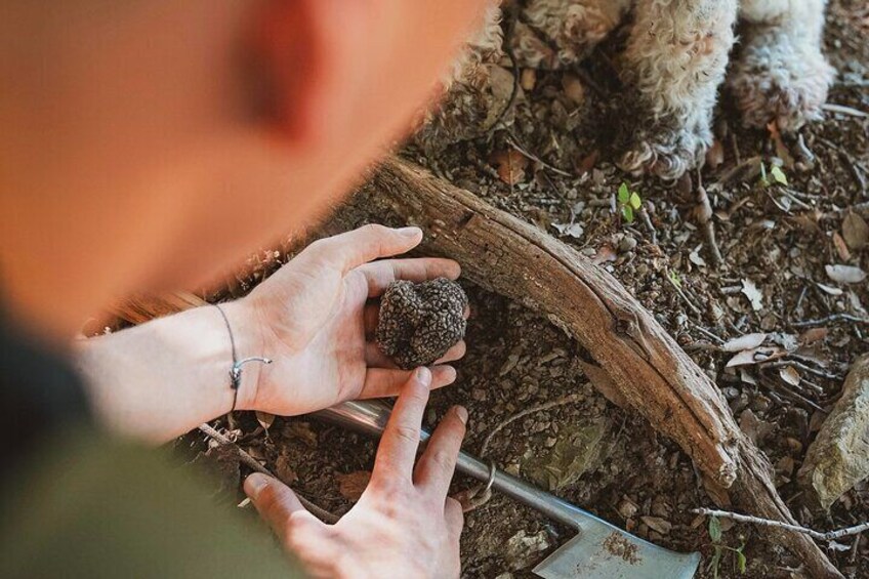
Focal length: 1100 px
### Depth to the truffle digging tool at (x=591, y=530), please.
~28.6 in.

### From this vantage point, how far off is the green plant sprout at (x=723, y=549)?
~28.7 in.

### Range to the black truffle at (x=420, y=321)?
~27.8 in.

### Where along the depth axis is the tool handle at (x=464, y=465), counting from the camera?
~28.4 in.

